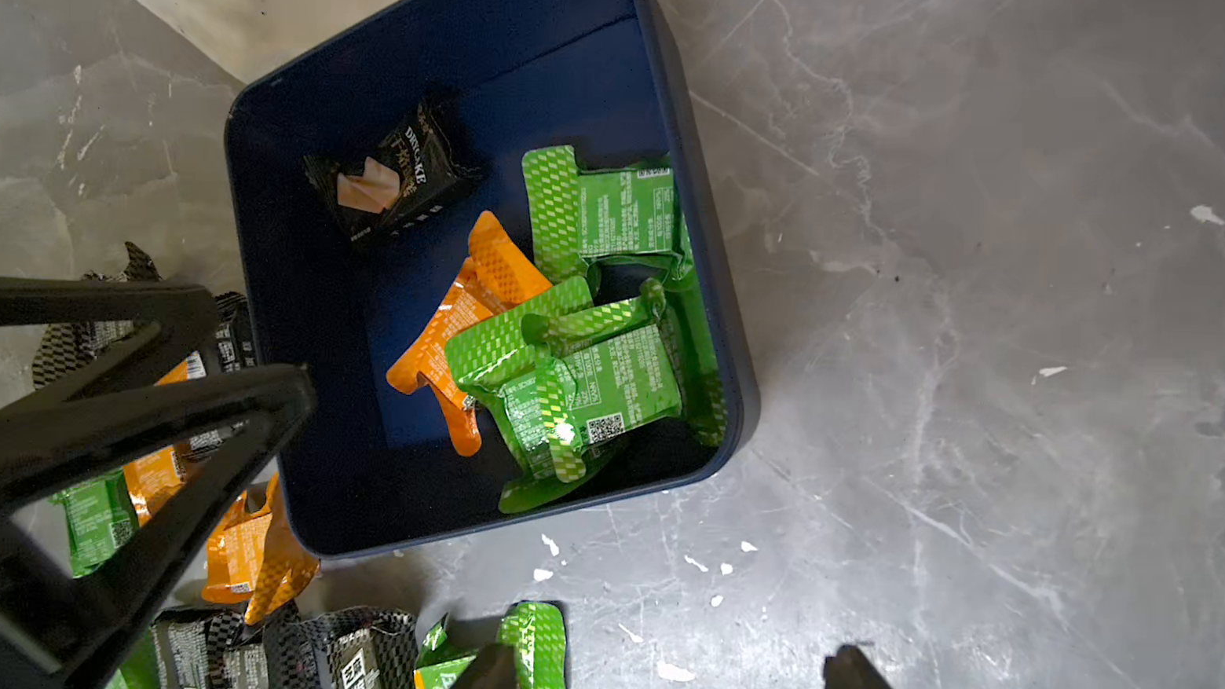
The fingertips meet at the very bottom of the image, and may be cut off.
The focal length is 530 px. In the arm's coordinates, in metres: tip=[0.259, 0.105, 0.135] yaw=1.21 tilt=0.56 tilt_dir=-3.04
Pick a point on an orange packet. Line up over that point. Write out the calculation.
Orange packet: at (495, 281)
Where the gripper would land: (742, 512)
Gap right in the image ~ -0.109 m
Gap up in the image ~ 0.093 m
Image right, in the arm's axes = (cos(yaw), sin(yaw)) = (cos(1.21), sin(1.21)) = (0.353, 0.936)
Image up, in the arm's axes = (-sin(yaw), cos(yaw)) = (-0.936, 0.353)
Move = gap right * image right + gap up * image up = -0.109 * (0.353, 0.936) + 0.093 * (-0.936, 0.353) = (-0.126, -0.069) m
Target = tip + move = (0.259, 0.105) + (-0.126, -0.069) = (0.133, 0.036) m
Length of the move = sqrt((-0.126)**2 + (-0.069)**2) = 0.144 m
Lined up before moving (within 0.02 m)? 0.144 >= 0.02, so no
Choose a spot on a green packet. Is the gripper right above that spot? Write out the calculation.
Green packet: at (532, 628)
Where the gripper would land: (742, 512)
Gap right in the image ~ -0.096 m
Gap up in the image ~ -0.055 m
Image right, in the arm's axes = (cos(yaw), sin(yaw)) = (cos(1.21), sin(1.21)) = (0.353, 0.936)
Image up, in the arm's axes = (-sin(yaw), cos(yaw)) = (-0.936, 0.353)
Move = gap right * image right + gap up * image up = -0.096 * (0.353, 0.936) + (-0.055) * (-0.936, 0.353) = (0.018, -0.109) m
Target = tip + move = (0.259, 0.105) + (0.018, -0.109) = (0.277, -0.004) m
Length of the move = sqrt(0.018**2 + (-0.109)**2) = 0.110 m
Lined up (within 0.02 m)? 0.110 >= 0.02, so no
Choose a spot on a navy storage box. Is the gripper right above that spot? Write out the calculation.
Navy storage box: at (537, 32)
Where the gripper would land: (742, 512)
Gap right in the image ~ -0.088 m
Gap up in the image ~ 0.194 m
Image right, in the arm's axes = (cos(yaw), sin(yaw)) = (cos(1.21), sin(1.21)) = (0.353, 0.936)
Image up, in the arm's axes = (-sin(yaw), cos(yaw)) = (-0.936, 0.353)
Move = gap right * image right + gap up * image up = -0.088 * (0.353, 0.936) + 0.194 * (-0.936, 0.353) = (-0.213, -0.014) m
Target = tip + move = (0.259, 0.105) + (-0.213, -0.014) = (0.046, 0.091) m
Length of the move = sqrt((-0.213)**2 + (-0.014)**2) = 0.213 m
Lined up (within 0.02 m)? 0.213 >= 0.02, so no
